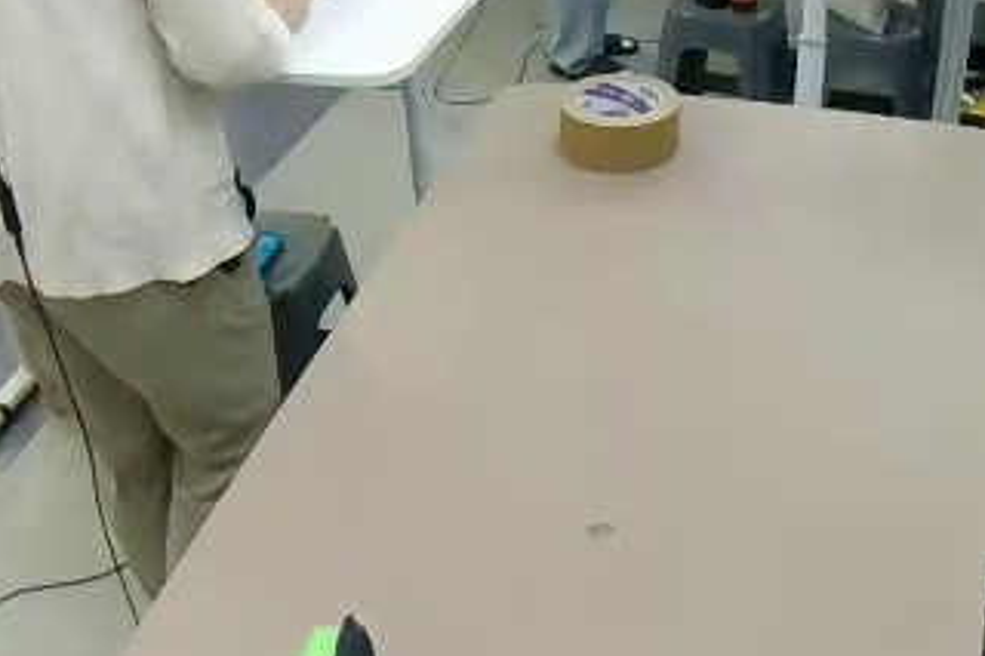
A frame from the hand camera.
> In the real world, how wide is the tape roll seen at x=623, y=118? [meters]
about 0.104 m
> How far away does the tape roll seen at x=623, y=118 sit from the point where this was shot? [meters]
about 0.981 m
